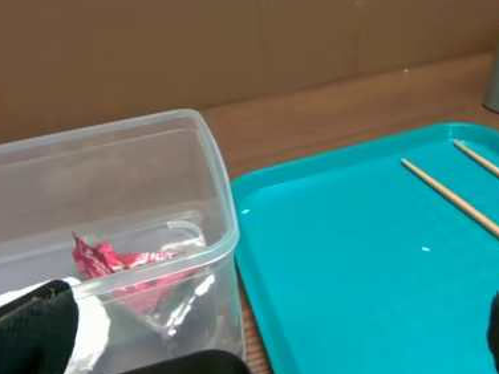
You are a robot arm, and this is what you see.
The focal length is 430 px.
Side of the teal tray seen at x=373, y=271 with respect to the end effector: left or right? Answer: right
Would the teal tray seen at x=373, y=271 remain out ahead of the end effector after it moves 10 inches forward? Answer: no
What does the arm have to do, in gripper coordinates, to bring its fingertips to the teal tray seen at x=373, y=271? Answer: right: 2.7 inches; down: 6.0 inches; forward: 7.2 inches
